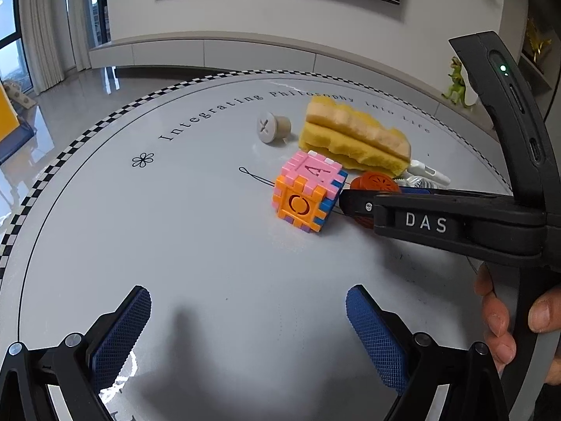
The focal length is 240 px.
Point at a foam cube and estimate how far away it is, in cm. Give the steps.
Location: (310, 183)
Edge pixels: (279, 175), (334, 203)
Span in the image = √((334 − 279)² + (203 − 175)²) = 62 px
Actual span ≈ 4.0 cm
Distance from the camera = focal length × actual span ÷ span in the image = 240 × 4.0 ÷ 62 = 15.5 cm
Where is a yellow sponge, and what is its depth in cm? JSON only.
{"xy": [353, 123], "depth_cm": 18.4}
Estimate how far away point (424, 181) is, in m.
0.181
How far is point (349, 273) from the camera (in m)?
0.150
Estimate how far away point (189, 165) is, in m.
0.207
